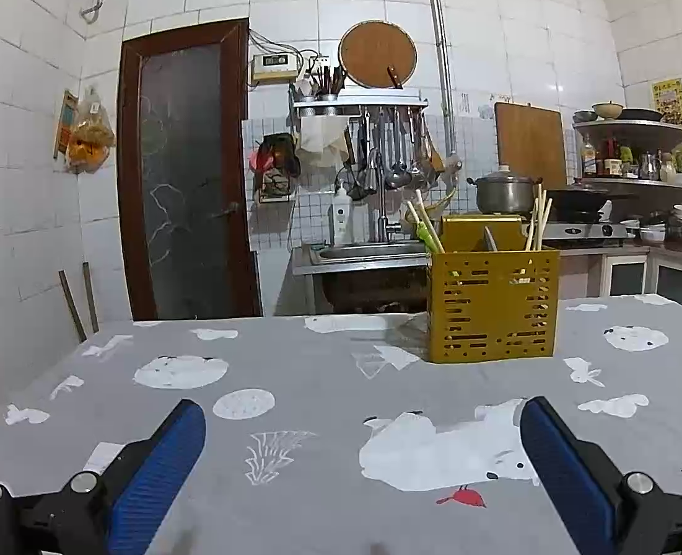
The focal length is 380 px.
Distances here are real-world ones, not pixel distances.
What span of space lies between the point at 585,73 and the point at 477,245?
214.4 cm

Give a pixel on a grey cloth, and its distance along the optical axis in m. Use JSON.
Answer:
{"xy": [311, 495], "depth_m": 0.223}

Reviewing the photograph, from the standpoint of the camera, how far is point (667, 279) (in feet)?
3.92

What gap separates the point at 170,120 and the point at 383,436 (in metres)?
1.74

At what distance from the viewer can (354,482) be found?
235mm

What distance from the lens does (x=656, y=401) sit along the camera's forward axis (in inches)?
10.29

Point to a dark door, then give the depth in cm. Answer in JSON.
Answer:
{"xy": [187, 173], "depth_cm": 160.8}

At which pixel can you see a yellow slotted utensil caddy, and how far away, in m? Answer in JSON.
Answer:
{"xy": [492, 304], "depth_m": 0.397}

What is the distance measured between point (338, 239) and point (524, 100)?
124.3 cm

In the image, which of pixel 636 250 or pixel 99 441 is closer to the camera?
pixel 99 441

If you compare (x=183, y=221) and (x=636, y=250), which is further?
(x=183, y=221)

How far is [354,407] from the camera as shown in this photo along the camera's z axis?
0.34m

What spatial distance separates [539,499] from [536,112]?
6.645 ft

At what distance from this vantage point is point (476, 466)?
0.771ft

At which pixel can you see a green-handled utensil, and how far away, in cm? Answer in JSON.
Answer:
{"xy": [427, 238], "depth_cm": 44.0}

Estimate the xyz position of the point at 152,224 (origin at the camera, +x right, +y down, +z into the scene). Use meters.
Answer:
(-0.885, -0.253, 1.632)

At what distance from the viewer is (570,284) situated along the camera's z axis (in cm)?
132.5

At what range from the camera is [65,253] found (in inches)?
55.96

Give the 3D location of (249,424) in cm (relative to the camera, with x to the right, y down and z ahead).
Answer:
(-8.2, 12.9, 31.5)

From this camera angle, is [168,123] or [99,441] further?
[168,123]

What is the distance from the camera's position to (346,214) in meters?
1.64
